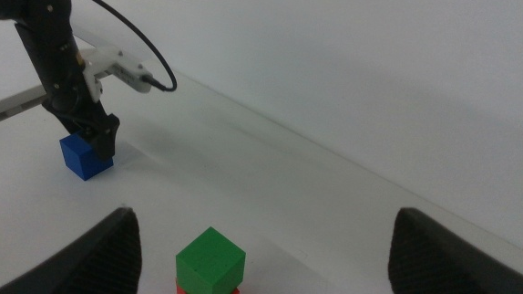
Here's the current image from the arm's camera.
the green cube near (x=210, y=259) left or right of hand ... Left
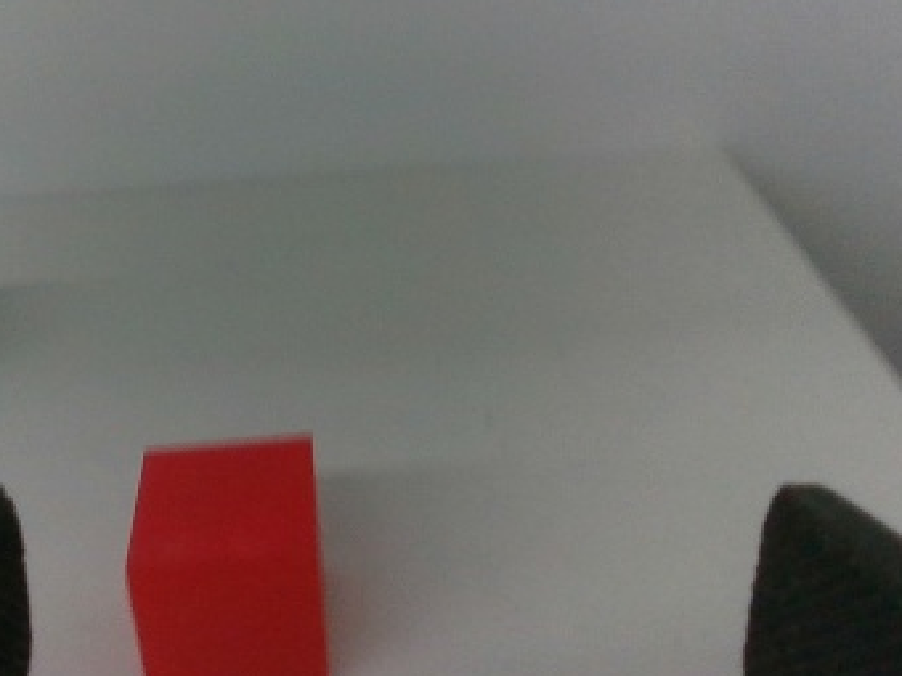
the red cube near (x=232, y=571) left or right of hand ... Left
